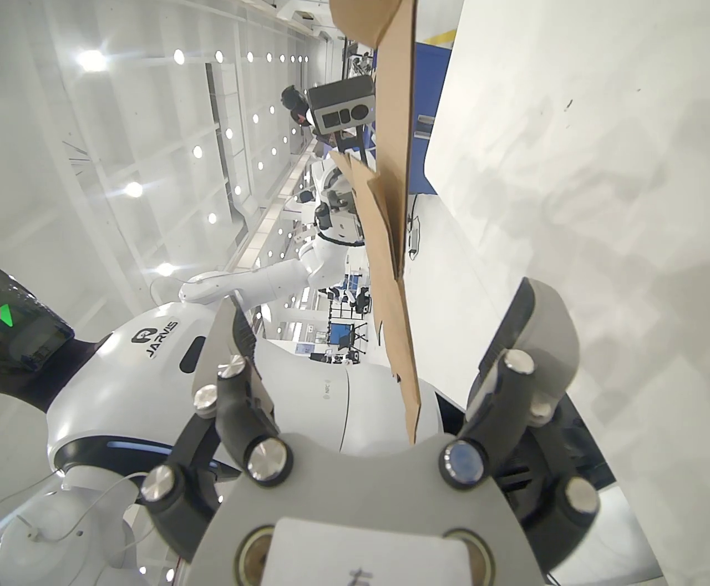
Tell me the distance from the viewpoint to point <242, 329>. Use mm.

101

Guess how far point <157, 386> is from the lens. Use mm.

344

So how far away from us is point <471, 237> in this picture, in mm?

427

Camera-wise, point <506, 187> or point <130, 192>, which is closer?

point <506, 187>

Range to point <615, 313>, in mm?

201

